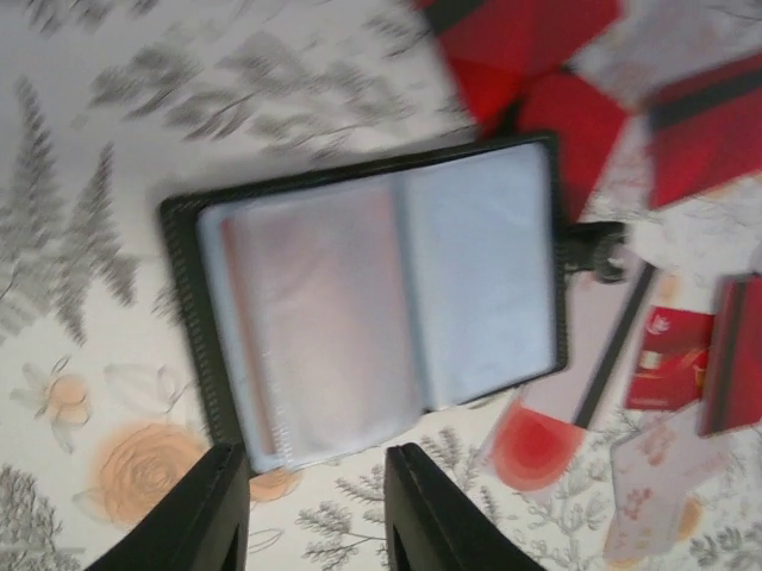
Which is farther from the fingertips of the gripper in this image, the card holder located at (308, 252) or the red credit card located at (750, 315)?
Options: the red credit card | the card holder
the red credit card
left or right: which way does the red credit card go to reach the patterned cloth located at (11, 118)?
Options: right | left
left
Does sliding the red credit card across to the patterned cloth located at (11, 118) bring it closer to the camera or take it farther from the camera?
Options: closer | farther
closer
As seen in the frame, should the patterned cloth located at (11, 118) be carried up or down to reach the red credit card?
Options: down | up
down
